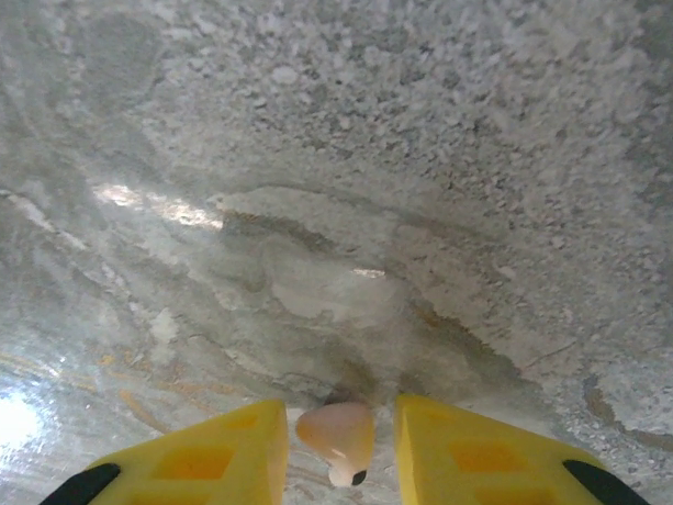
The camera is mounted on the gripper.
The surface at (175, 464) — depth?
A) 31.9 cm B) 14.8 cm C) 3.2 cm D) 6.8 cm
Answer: D
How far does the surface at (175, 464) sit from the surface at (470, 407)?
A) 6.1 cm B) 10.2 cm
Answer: A
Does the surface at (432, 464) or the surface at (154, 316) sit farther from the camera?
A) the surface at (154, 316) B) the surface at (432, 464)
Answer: A
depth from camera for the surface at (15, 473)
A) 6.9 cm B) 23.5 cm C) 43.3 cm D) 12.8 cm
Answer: D
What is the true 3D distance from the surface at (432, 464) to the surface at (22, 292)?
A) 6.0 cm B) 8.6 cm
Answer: B
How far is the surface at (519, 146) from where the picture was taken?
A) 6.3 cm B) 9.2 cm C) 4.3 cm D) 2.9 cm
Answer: A
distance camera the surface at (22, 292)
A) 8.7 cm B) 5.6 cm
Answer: A
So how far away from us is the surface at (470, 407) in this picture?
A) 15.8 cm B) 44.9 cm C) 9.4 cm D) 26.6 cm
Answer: C
